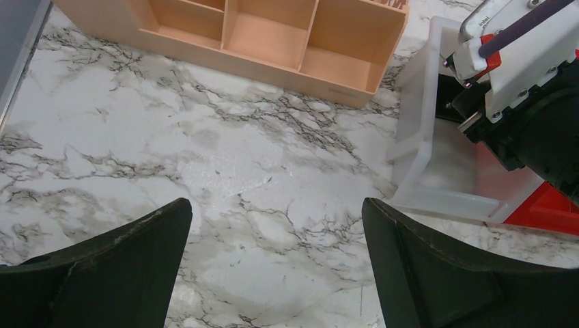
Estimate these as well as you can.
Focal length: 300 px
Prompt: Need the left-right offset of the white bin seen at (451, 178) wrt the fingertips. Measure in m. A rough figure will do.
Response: right: 0.19

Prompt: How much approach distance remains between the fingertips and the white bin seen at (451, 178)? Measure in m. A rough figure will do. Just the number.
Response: 0.12

